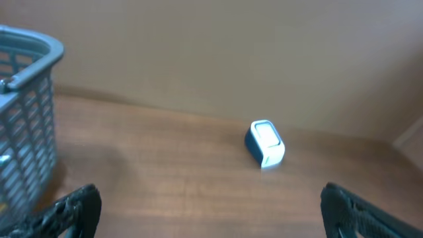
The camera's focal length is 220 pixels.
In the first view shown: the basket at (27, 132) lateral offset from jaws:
left by 10.4 in
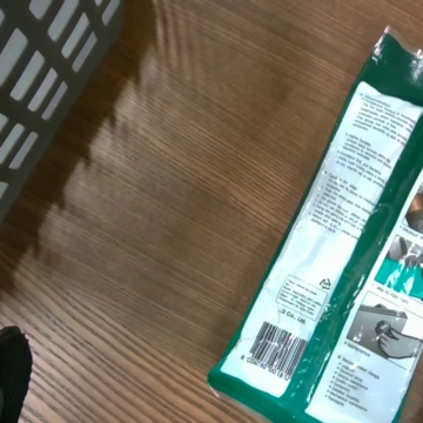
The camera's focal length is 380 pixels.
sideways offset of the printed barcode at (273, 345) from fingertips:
right by 1.2 in
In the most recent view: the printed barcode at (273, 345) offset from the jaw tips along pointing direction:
5.1 in
